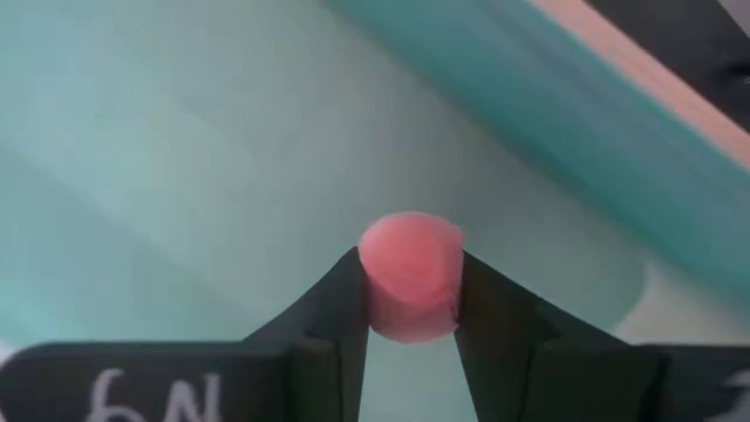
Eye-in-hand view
Can I get the width of the pink berry, in centimeters?
=> ~2.2 centimetres
Estimate the actual length of the pink berry. In centimeters, please.
=> ~3.2 centimetres
